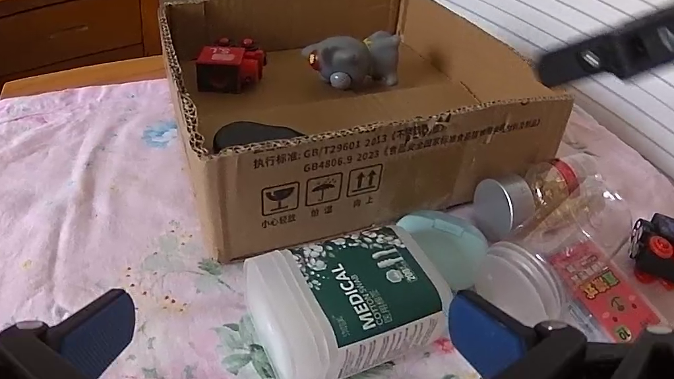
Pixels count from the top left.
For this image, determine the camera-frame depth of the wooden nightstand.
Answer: Approximately 100.5 cm.
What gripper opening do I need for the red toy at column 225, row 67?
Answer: Approximately 5.3 cm.
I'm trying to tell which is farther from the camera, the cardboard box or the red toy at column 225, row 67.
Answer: The red toy.
